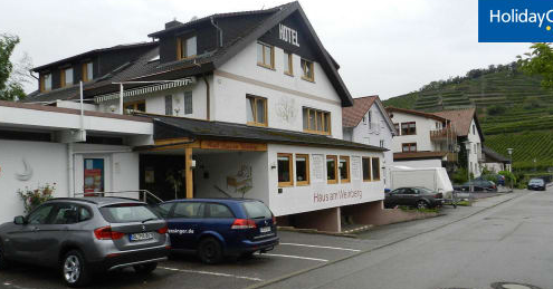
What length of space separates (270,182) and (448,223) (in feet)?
32.0

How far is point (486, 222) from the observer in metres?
22.1

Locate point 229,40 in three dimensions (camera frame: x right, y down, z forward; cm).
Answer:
(-207, -458, 2125)

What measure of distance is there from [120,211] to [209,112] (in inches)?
433

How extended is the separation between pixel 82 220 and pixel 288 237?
831cm

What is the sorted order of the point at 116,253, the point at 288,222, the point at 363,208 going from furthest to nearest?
the point at 363,208 → the point at 288,222 → the point at 116,253

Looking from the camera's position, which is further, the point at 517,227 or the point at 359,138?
the point at 359,138

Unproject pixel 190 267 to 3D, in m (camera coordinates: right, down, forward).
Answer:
(-1.89, 2.70, 10.53)

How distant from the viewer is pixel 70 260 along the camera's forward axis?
844 cm

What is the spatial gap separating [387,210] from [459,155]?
32.1m

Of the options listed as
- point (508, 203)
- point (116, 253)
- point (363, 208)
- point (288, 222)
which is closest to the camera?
point (116, 253)

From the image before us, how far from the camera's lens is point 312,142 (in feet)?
65.7

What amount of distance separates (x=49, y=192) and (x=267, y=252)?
21.0 ft

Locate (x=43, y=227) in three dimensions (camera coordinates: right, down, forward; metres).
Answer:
(-4.38, 1.55, 8.93)

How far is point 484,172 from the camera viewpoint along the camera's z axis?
64.7 meters

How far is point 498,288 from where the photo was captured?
8.65m

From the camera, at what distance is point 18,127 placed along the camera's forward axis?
42.2 feet

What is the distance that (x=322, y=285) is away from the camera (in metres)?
8.89

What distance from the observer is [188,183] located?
1465 cm

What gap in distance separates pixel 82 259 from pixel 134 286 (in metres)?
1.06

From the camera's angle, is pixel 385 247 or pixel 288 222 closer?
pixel 385 247

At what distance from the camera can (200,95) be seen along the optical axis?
65.2 feet

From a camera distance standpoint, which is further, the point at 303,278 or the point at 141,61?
the point at 141,61
